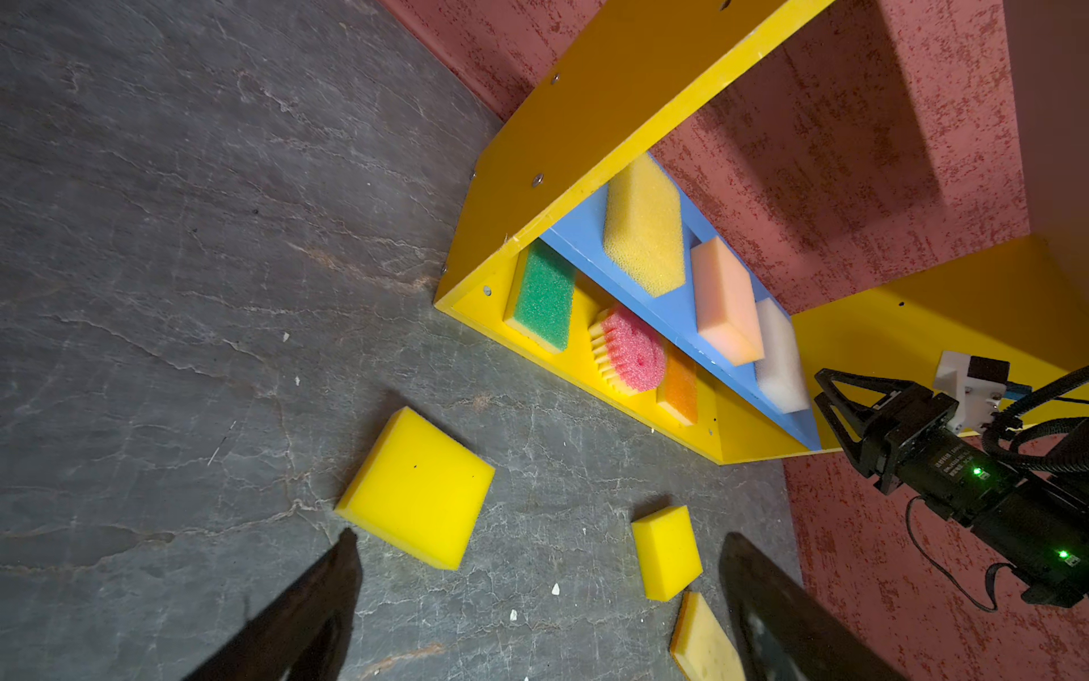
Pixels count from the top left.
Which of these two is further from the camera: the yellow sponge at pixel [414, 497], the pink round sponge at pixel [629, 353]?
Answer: pink round sponge
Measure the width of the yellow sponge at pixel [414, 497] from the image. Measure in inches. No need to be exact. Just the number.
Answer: 3
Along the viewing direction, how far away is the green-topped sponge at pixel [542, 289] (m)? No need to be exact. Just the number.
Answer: 0.40
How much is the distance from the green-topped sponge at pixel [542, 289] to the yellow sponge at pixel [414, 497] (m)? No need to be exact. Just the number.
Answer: 0.22
